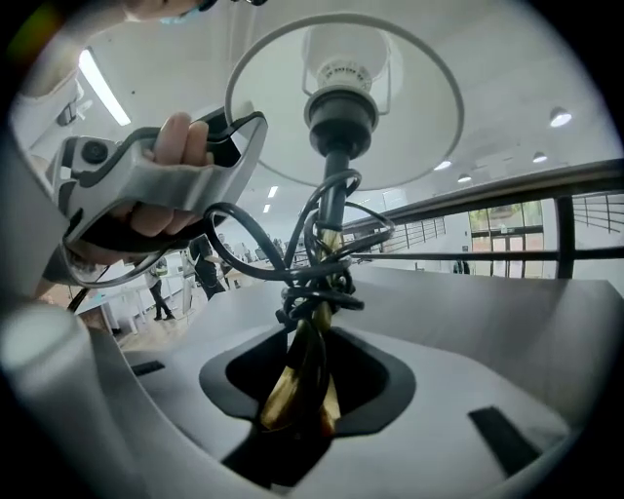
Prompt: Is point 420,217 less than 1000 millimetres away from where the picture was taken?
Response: yes

